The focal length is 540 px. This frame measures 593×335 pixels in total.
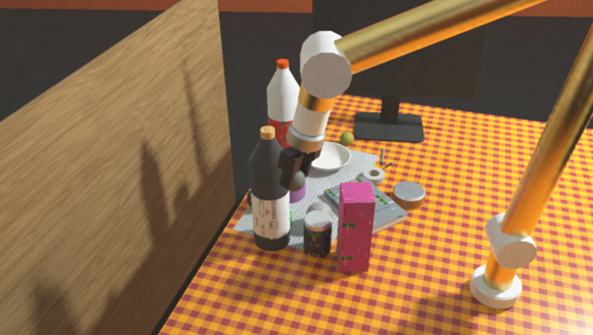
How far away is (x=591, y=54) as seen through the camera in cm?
83.0

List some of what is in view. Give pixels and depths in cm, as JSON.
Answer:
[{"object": "jar", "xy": [317, 233], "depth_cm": 120.1}, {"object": "bowl", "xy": [332, 157], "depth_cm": 158.5}, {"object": "bottle", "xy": [269, 194], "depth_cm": 117.0}]

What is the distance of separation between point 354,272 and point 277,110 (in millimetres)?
488

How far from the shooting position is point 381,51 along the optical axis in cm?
80.8

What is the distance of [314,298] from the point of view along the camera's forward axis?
1.153 metres

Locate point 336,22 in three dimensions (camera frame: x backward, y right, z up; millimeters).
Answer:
(-1548, 114, 418)

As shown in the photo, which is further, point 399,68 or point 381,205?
point 399,68

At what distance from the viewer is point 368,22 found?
1.537 metres

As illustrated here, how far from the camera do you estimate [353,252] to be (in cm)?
117.9

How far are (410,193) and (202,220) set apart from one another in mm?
960

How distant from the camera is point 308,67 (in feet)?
2.651

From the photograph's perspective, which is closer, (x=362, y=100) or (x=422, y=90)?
(x=422, y=90)

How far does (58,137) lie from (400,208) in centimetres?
83.6

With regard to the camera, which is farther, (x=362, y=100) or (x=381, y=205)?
(x=362, y=100)

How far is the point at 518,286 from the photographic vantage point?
3.709ft

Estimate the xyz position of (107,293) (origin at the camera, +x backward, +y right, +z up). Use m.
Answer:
(-1.516, -0.537, -0.360)

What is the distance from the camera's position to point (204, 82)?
1895mm

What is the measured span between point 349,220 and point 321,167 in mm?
390
